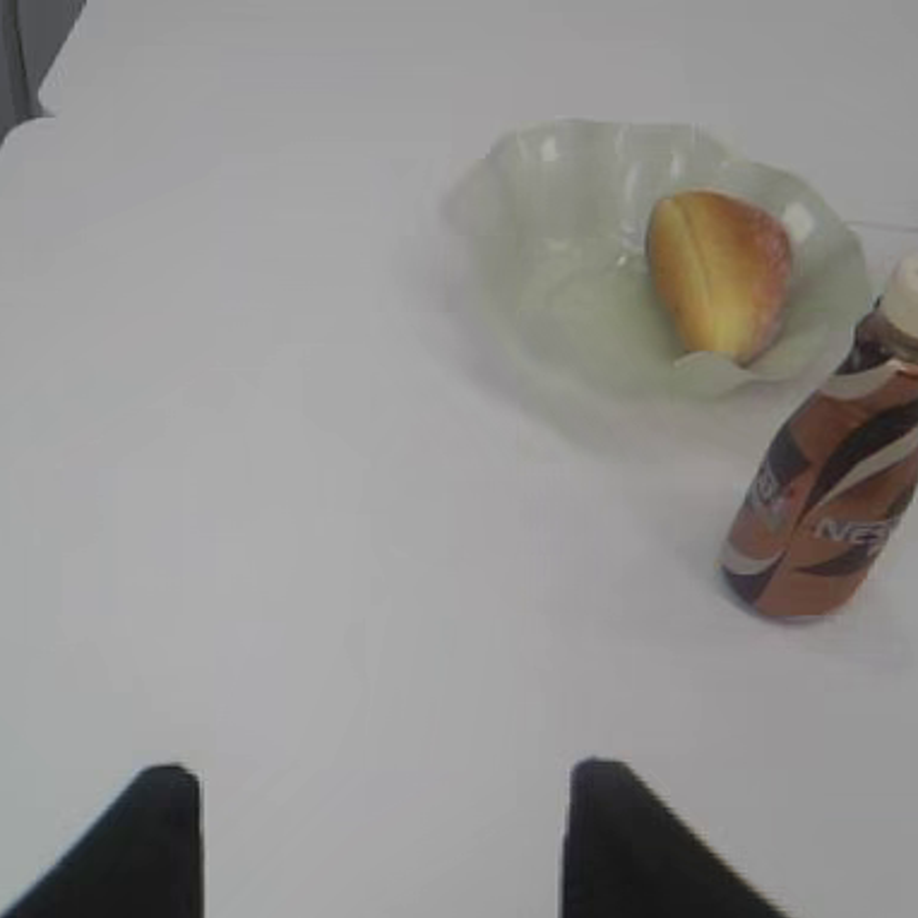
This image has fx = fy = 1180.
Is the gripper to the left of the bottle in the image?
Answer: yes
Tell me the along-axis distance from the gripper's tips to the bottle.
Answer: 32.7 centimeters
